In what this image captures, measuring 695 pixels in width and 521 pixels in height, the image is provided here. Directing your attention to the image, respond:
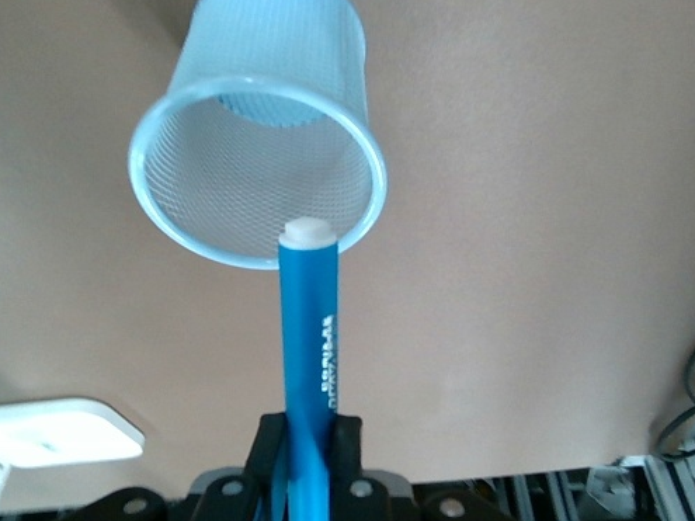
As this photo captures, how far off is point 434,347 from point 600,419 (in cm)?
26.3

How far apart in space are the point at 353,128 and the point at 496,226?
20.2cm

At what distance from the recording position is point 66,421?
1.755 feet

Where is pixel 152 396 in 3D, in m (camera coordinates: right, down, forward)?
(-0.189, 0.132, 0.528)

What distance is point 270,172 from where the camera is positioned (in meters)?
0.258

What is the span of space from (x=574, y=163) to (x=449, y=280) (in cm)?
12.2

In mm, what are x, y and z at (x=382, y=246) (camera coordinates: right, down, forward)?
(23, -9, 361)

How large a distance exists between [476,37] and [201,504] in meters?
0.224

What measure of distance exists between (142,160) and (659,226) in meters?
0.323

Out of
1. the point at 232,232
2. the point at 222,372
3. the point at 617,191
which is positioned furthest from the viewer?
the point at 222,372

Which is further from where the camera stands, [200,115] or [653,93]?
[653,93]

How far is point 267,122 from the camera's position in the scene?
27.8 cm

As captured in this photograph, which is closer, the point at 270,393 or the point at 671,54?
the point at 671,54

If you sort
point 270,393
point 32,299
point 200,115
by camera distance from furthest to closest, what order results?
point 270,393, point 32,299, point 200,115

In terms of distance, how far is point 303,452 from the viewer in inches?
5.85

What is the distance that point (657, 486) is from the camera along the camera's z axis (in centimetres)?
65.0

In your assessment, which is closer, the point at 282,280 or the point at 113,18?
the point at 282,280

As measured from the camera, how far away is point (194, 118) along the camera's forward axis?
241 millimetres

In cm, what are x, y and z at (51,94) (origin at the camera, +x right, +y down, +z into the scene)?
(-14.6, -8.2, 26.6)

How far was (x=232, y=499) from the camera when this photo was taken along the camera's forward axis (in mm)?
115

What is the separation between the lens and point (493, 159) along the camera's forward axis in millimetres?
306

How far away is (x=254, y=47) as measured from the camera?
6.77 inches

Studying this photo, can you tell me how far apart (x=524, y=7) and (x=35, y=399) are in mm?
540
